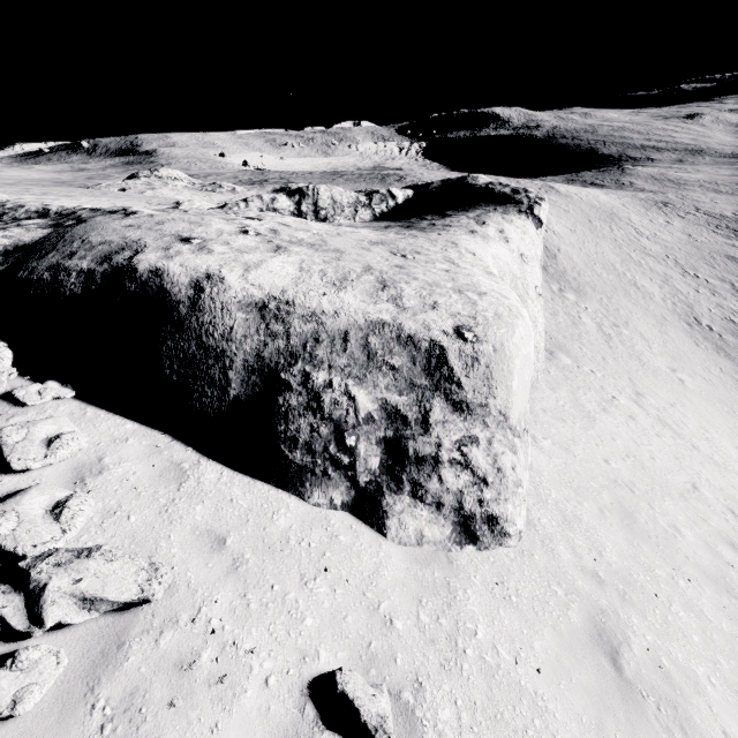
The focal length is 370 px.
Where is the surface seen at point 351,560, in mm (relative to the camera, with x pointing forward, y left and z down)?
(5137, 249, 2673)

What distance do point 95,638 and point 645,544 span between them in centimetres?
941

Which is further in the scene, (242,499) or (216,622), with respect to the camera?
(242,499)

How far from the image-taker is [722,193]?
228 feet

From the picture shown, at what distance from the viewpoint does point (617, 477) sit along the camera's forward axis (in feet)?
32.9

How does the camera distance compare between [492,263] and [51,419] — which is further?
[492,263]

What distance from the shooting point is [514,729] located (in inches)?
156

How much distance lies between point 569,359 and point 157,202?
25717mm

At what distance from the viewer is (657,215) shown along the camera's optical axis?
5484 centimetres

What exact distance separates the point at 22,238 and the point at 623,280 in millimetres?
42025

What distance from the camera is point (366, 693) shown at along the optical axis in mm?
3682

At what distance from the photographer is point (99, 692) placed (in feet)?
10.8

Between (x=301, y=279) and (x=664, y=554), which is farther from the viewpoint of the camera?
(x=664, y=554)

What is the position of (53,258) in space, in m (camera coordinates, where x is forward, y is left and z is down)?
(7.00, 5.98, -2.09)

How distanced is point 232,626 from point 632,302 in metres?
38.6

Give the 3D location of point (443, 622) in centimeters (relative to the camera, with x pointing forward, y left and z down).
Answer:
(477, -96, 327)

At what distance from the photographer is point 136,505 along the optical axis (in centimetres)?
492

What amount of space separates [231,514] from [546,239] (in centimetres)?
4067

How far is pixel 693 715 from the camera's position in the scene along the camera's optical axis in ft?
15.5

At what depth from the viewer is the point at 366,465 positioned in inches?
238

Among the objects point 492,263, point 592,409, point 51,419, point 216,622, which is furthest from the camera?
point 592,409

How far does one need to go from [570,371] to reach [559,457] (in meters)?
10.1

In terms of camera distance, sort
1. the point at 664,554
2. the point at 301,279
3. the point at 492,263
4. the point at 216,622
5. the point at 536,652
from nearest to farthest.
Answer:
the point at 216,622
the point at 536,652
the point at 301,279
the point at 664,554
the point at 492,263
